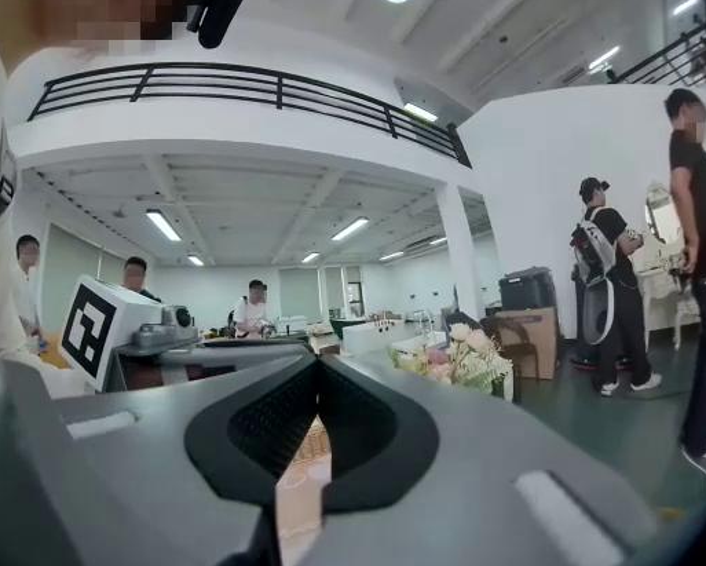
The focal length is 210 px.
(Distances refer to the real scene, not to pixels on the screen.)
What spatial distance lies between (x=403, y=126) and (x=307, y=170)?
1710 millimetres

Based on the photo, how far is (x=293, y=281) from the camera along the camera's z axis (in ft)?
19.436

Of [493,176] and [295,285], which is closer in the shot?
[493,176]

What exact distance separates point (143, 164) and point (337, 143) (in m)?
2.140

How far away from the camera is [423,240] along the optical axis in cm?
586.5

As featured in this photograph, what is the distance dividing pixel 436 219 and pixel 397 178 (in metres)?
2.866

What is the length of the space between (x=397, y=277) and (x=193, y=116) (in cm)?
596.1

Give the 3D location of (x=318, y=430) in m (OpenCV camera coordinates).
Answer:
(-0.082, 0.403, 0.516)

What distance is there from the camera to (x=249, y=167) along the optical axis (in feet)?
6.526

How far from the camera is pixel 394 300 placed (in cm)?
630.6

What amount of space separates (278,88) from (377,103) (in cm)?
143.3

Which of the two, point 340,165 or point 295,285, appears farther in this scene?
point 295,285

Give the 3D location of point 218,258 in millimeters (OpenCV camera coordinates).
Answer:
(-3808, -635, 5180)

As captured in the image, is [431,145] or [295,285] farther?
[295,285]

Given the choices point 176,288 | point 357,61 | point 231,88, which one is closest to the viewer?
point 231,88

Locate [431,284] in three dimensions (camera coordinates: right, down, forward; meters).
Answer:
(2.317, 0.067, 6.147)

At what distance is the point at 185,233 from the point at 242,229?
1.241 m

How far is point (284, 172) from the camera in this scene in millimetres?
2238

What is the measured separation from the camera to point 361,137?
6.186 ft

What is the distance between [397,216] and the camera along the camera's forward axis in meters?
4.194

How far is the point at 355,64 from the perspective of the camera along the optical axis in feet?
8.243

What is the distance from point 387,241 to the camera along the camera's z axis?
19.199 feet

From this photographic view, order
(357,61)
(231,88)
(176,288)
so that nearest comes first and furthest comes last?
1. (231,88)
2. (357,61)
3. (176,288)
